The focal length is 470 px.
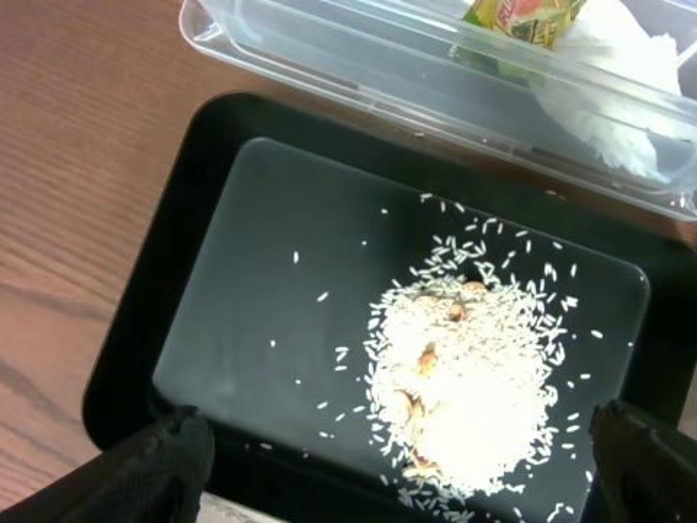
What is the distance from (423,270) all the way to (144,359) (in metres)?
0.158

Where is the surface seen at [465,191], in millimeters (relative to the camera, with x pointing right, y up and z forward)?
(64, 38, 252)

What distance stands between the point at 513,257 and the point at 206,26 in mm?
223

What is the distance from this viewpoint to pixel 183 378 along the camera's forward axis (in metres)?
0.271

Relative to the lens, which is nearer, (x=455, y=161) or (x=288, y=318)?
(x=455, y=161)

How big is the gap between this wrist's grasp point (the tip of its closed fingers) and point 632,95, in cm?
14.7

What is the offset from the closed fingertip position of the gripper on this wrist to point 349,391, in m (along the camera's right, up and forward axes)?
(-0.008, -0.037, 0.165)

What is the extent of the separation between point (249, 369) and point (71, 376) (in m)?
0.101

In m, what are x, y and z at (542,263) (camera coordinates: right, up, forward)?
(0.109, -0.001, 0.255)

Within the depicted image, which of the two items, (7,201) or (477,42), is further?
(7,201)

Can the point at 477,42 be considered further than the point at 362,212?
No

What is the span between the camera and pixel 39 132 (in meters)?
0.294

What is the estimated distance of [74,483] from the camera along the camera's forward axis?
2.79 inches

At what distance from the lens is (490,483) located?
0.247 metres

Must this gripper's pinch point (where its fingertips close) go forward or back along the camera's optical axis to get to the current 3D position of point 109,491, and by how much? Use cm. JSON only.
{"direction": "back", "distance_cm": 2.2}

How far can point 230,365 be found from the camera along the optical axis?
26.8 cm

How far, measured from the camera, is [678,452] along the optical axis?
0.207 feet

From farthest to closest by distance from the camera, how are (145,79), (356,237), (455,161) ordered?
(145,79) → (356,237) → (455,161)

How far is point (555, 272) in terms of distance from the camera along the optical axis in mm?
254

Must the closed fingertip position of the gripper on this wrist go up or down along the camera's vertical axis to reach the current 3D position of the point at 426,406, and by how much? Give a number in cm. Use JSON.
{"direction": "down", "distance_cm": 4.3}

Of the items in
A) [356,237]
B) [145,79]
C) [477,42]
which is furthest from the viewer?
[145,79]

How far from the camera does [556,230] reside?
25.0cm

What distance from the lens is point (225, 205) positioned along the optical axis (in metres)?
0.275

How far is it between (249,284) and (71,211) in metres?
0.113

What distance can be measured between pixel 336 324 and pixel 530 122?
0.147m

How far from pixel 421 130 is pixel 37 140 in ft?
0.738

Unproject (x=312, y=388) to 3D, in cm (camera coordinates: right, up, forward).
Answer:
(-1.9, -7.0, 26.2)
